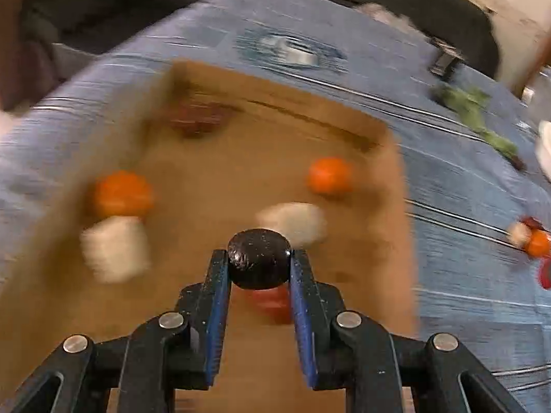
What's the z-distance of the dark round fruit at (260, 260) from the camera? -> 112 mm
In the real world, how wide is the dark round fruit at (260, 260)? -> 23 mm
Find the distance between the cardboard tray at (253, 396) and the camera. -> 136 mm
